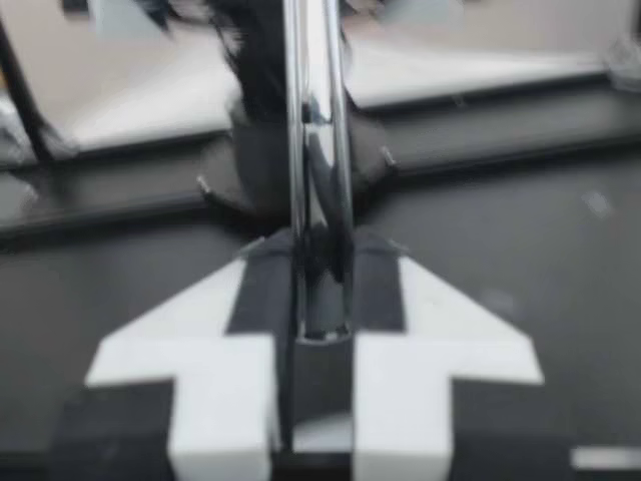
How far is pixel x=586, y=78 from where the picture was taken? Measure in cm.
roughly 80.0 cm
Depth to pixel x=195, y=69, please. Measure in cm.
roughly 82.7 cm
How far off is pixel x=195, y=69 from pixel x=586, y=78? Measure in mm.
roughly 497 mm
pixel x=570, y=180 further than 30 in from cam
no
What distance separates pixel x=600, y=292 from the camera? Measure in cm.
roughly 48.5 cm
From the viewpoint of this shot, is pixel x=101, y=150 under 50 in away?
yes
